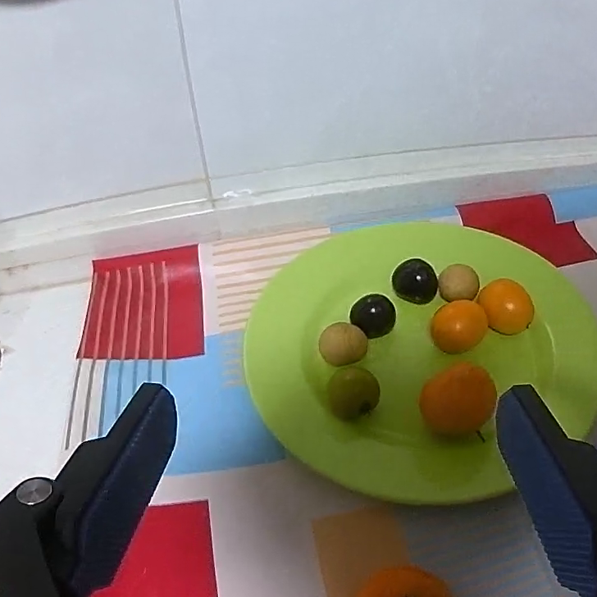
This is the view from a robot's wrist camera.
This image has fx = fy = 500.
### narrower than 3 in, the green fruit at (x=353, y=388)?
Yes.

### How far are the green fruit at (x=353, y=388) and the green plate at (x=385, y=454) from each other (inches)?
Roughly 1.5 in.

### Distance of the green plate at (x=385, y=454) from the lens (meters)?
About 0.238 m.

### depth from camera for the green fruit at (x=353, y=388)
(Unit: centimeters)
Depth: 25.6 cm.

